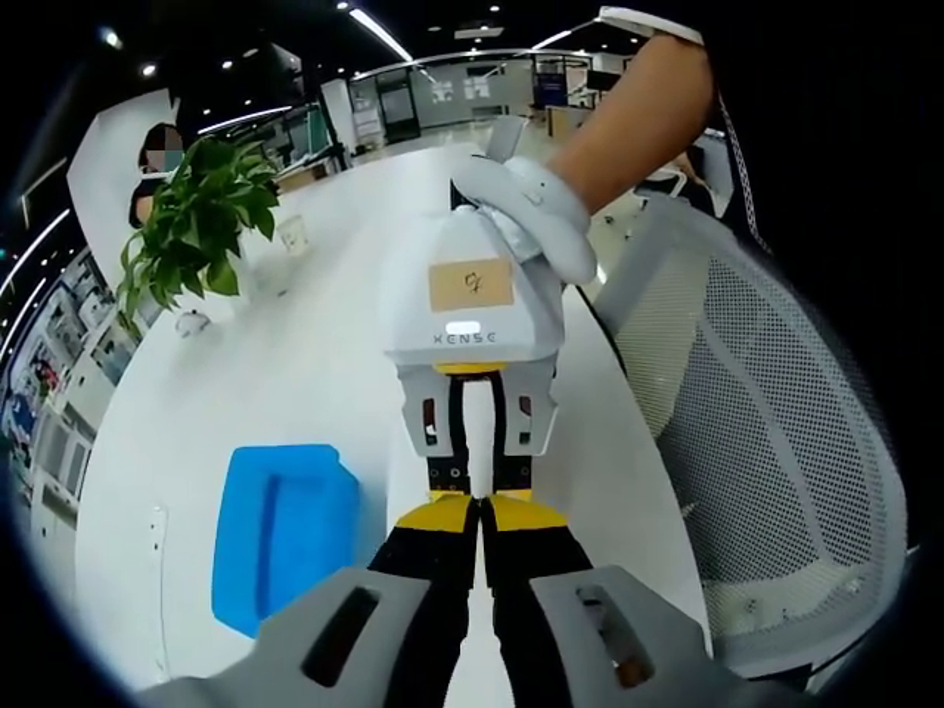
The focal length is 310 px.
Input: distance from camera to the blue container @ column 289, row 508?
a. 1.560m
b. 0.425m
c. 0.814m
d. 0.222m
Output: d
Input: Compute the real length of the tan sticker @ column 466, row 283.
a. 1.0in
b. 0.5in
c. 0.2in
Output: a
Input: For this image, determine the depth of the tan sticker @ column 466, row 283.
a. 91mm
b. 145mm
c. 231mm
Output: a
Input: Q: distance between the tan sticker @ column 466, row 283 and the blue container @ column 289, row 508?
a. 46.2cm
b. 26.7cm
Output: b
